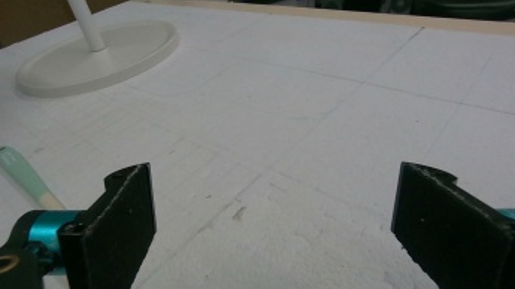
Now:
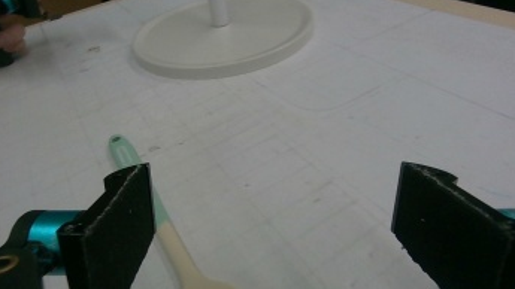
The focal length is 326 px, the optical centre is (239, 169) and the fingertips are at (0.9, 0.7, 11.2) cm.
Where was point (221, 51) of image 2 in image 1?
[100, 67]
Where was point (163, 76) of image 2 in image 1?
[47, 98]
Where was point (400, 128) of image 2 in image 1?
[239, 94]
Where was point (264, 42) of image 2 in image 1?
[135, 55]
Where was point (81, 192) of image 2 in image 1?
out of view
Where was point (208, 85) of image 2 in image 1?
[88, 96]
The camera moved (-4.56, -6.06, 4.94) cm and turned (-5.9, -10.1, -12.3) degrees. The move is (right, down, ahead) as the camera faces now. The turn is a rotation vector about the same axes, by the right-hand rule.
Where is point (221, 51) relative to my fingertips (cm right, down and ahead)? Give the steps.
Same point in image 1: (100, 67)
Lens distortion: small
Without the rotation = (100, 67) rotated by (5.9, 10.1, 12.3) degrees = (187, 14)
Shift in y = 14 - 51 = -37 px
Pixels from centre = 14 - 169 = -155 px
Depth = (focal length * move down - pixels from centre * move ahead) / shift = (326 * (-6.06) - (-155) * 4.94) / (-37) = (-1975.56 - (-765.7)) / (-37) = -1209.86 / (-37) = 32.7 cm
Right of the camera = (x - centre x) * depth / focal length = (221 - 239) * 32.7 / 326 = -1.8 cm
Down from the camera = (y - centre y) * depth / focal length = (51 - 169) * 32.7 / 326 = -11.8 cm
From the fingertips = (right, down, depth) - fingertips = (-1.8, -11.8, 32.7) - (0.9, 0.7, 11.2) = (-2.7, -12.5, 21.5) cm
Between the fingers? no
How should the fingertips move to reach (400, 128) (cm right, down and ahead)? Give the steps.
Same point in image 1: (239, 94)
Lens distortion: small
Without the rotation = (239, 94) rotated by (5.9, 10.1, 12.3) degrees = (318, 64)
Shift in x = 318 - 400 = -82 px
Pixels from centre = 318 - 239 = 79 px
Depth = (focal length * move right - pixels from centre * move ahead) / shift = (326 * (-4.56) - 79 * 4.94) / (-82) = (-1486.56 - 390.26) / (-82) = -1876.82 / (-82) = 22.9 cm
Right of the camera = (x - centre x) * depth / focal length = (400 - 239) * 22.9 / 326 = 11.3 cm
Down from the camera = (y - centre y) * depth / focal length = (128 - 169) * 22.9 / 326 = -2.9 cm
From the fingertips = (right, down, depth) - fingertips = (11.3, -2.9, 22.9) - (0.9, 0.7, 11.2) = (10.4, -3.6, 11.7) cm
Between the fingers? no
